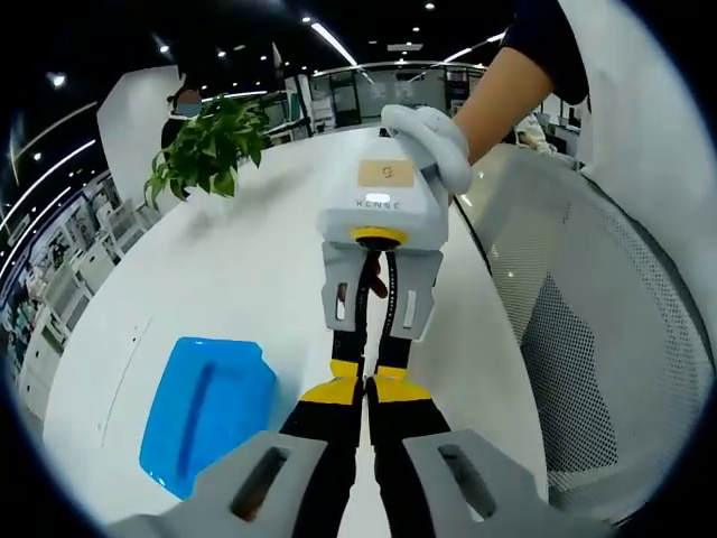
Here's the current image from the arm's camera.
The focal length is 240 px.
- Seen from the camera, which is farther off, the spot at pixel <457, 214> or the spot at pixel <428, 297>? Use a full sentence.
- Of the spot at pixel <457, 214> and the spot at pixel <428, 297>, the one with the larger depth is the spot at pixel <457, 214>.
- Find the distance between the spot at pixel <461, 166> and the camera. Use a full sentence.
- The scene depth at the spot at pixel <461, 166> is 98 mm.
- What's the range from the camera to the spot at pixel <238, 95>? Use a full sentence.
- In camera coordinates, the spot at pixel <238, 95> has a depth of 3561 mm.
- How much distance separates the camera from the spot at pixel <518, 298>? Tell me briefly.
- The spot at pixel <518, 298> sits 256 mm from the camera.
